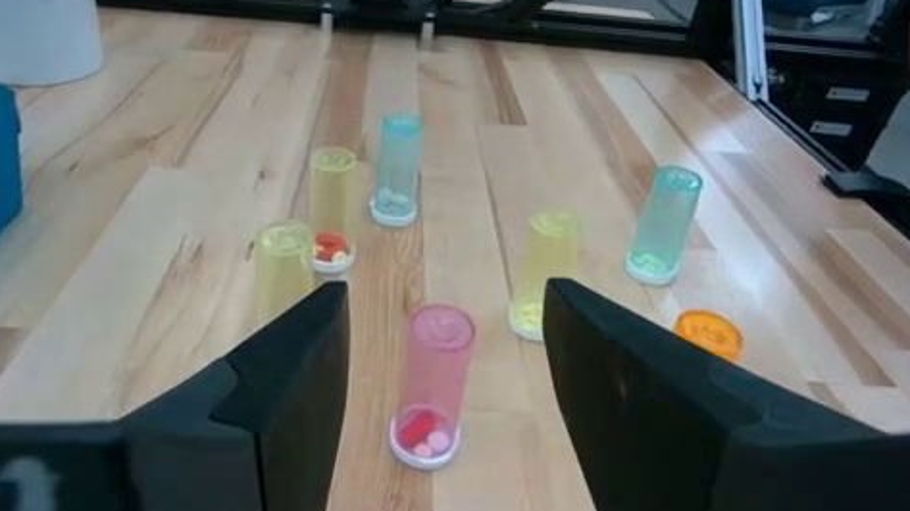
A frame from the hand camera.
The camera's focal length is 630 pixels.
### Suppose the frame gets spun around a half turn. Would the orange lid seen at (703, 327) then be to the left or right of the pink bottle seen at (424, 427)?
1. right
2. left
2. left

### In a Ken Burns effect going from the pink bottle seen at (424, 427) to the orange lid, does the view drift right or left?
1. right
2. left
1. right

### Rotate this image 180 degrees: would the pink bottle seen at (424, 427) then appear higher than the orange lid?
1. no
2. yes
2. yes

